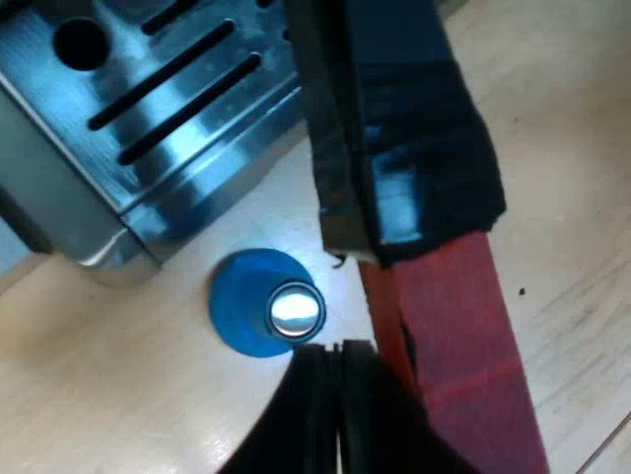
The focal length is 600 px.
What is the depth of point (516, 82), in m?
0.334
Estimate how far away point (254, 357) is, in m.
0.284
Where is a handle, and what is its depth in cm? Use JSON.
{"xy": [414, 187], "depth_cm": 9.2}
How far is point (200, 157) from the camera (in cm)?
22.4
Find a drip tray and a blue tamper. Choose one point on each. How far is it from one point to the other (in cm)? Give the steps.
Drip tray: pixel (168, 109), depth ≈ 21.9 cm
Blue tamper: pixel (243, 306), depth ≈ 26.7 cm
Difference in the image plane ≈ 7.9 cm
Depth difference = 26.7 − 21.9 = 4.8 cm
Total distance = √(difference in the image plane² + depth difference²) = √(7.9² + 4.8²) = 9.2 cm
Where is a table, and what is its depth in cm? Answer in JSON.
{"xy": [99, 394], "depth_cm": 26.3}
